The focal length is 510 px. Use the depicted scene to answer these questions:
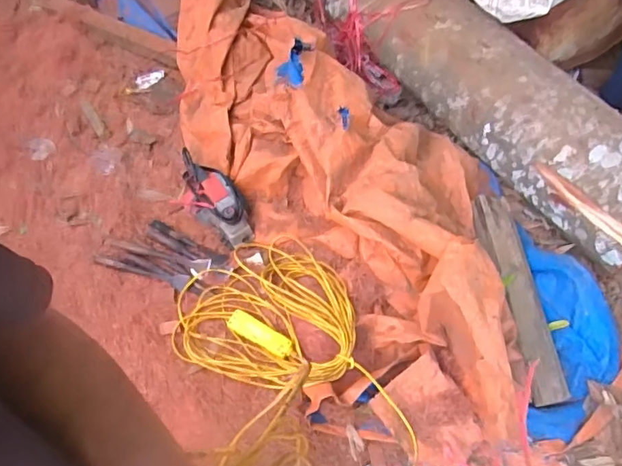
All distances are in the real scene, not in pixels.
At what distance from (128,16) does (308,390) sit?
6.014ft

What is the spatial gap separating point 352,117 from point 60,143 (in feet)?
3.68

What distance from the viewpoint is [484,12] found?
1788 mm

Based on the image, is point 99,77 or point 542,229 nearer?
point 542,229

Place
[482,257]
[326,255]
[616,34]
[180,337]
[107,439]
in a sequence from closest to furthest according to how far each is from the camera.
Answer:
[107,439]
[482,257]
[180,337]
[326,255]
[616,34]

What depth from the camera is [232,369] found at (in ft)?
4.39

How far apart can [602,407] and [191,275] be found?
1.22 meters

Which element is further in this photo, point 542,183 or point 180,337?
point 542,183

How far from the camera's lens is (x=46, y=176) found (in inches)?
72.21

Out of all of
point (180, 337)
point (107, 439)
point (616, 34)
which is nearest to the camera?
point (107, 439)

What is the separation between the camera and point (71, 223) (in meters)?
1.65

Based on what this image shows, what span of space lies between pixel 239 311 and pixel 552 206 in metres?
1.05

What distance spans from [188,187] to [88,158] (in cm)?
43.2

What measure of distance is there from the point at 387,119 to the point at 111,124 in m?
1.06

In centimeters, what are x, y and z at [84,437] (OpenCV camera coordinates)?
(-13.3, 12.0, 29.1)

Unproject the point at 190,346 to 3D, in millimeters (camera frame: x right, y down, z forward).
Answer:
(-326, 308, 1362)

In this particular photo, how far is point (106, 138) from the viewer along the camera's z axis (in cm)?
192.6

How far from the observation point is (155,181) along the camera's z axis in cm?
178.9

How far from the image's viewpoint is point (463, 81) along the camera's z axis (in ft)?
5.70

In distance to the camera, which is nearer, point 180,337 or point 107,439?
point 107,439

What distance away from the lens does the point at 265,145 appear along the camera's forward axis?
1.73 meters

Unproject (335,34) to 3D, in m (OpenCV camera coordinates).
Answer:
(0.099, -0.818, 2.129)

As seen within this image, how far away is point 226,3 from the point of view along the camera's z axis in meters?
2.19
